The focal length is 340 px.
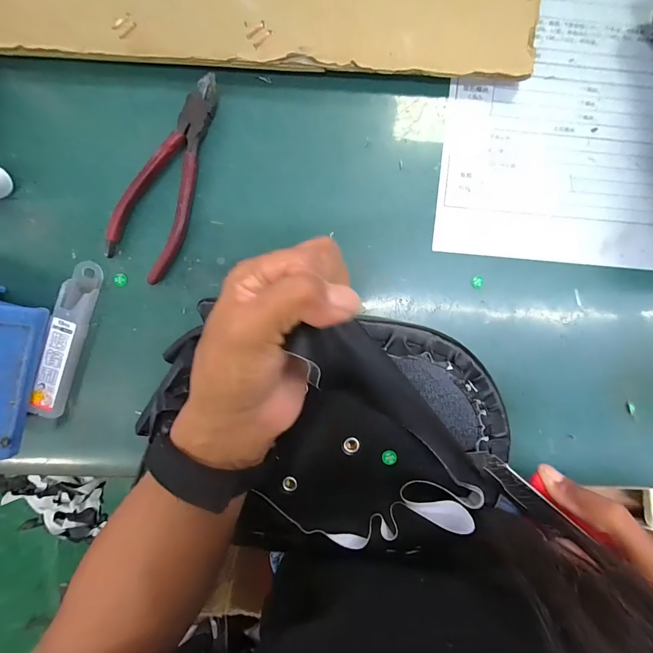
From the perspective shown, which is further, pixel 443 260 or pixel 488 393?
pixel 443 260

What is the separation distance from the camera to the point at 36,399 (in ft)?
0.885

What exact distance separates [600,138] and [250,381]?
0.323 metres

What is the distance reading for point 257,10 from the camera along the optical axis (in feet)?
0.795

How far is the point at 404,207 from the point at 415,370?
0.132 metres

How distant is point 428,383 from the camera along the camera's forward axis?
9.04 inches

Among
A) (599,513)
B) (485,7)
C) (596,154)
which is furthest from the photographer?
(596,154)

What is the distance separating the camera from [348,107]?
0.850 ft

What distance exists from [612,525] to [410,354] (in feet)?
0.446

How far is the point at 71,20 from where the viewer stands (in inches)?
9.58

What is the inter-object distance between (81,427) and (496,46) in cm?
44.4

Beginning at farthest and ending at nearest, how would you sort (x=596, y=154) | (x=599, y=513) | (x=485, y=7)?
(x=596, y=154) > (x=485, y=7) > (x=599, y=513)

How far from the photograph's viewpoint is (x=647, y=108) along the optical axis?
10.35 inches

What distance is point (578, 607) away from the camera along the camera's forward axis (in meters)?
0.137

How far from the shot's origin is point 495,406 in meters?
0.225

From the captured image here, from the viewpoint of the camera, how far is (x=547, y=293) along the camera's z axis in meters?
0.278

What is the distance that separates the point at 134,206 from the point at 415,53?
238 mm

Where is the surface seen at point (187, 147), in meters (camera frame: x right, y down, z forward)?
(-0.104, -0.134, 0.257)

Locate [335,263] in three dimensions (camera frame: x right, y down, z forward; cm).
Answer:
(0.5, -3.3, 17.7)

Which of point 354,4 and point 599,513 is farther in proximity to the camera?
point 354,4

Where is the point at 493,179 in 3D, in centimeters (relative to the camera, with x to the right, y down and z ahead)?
(13.2, -11.6, 27.0)

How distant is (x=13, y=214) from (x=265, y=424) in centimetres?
27.3
